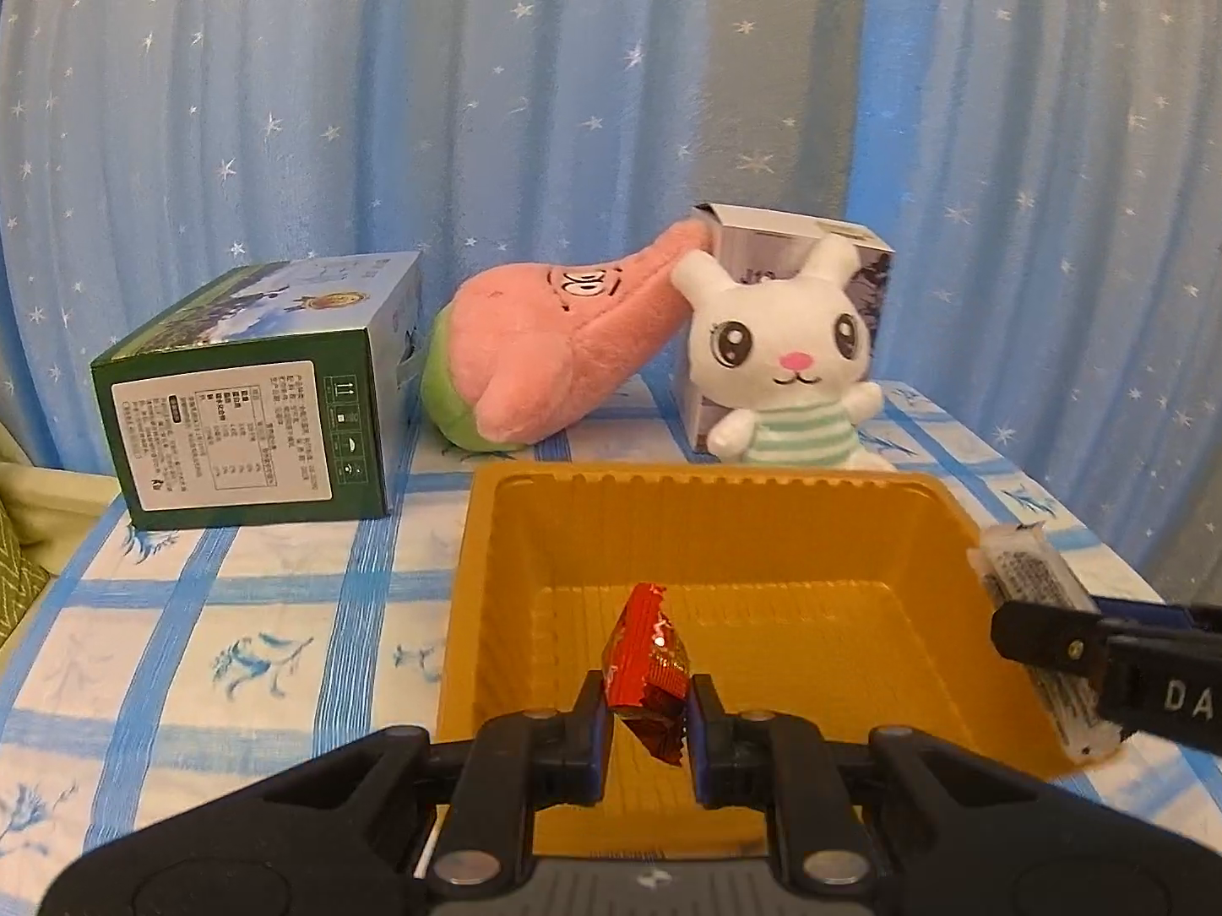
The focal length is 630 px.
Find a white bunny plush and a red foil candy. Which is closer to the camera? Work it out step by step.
White bunny plush: at (779, 352), depth ≈ 37.1 cm
Red foil candy: at (648, 672), depth ≈ 13.4 cm
Comparison: 13.4 < 37.1
Closer: red foil candy
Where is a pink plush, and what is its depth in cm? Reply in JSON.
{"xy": [544, 340], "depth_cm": 40.8}
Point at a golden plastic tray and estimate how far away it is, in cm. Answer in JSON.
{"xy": [830, 599], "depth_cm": 35.7}
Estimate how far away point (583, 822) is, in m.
0.223
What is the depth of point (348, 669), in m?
0.282
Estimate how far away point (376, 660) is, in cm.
28.9
